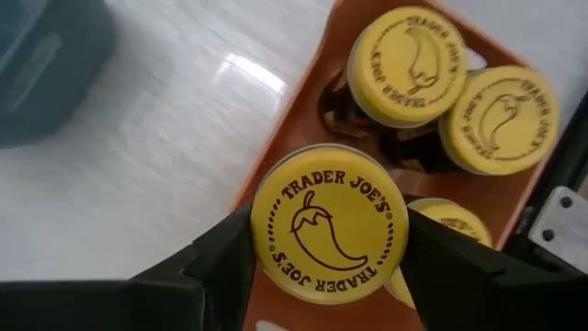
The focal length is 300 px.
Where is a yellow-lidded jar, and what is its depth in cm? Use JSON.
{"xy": [329, 224], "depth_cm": 8.5}
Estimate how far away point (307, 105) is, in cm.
22.6
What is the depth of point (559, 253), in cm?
23.2
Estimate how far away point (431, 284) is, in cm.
8.1
